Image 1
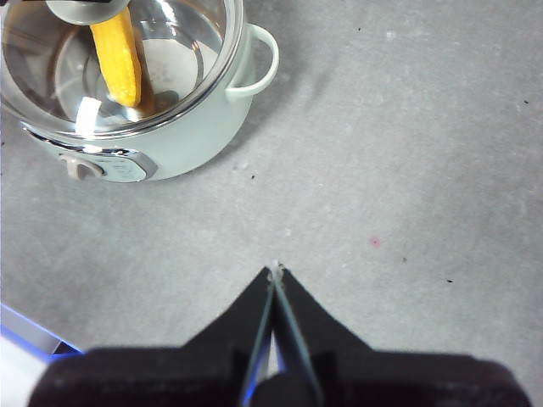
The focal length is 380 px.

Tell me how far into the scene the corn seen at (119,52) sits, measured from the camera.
35.1 centimetres
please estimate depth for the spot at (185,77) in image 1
44.6 centimetres
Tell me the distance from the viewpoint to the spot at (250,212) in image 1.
44.2 centimetres
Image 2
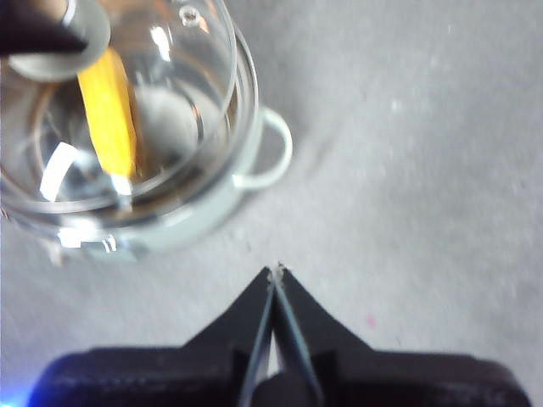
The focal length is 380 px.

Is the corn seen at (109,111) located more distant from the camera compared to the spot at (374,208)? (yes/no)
no
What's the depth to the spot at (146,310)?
40.2 centimetres
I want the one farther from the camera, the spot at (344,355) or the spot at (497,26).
the spot at (497,26)
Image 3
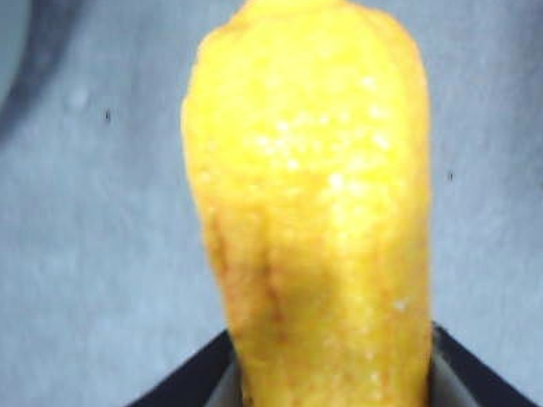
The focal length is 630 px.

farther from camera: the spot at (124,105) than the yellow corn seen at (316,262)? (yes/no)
yes
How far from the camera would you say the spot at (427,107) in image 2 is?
48.5 centimetres
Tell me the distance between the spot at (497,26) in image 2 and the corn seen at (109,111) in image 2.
50.9 centimetres
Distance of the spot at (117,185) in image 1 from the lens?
44.7 centimetres
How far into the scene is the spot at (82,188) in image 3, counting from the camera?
38.0 centimetres
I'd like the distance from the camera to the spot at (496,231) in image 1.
43.7 centimetres
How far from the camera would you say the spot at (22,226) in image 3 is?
38.5 centimetres
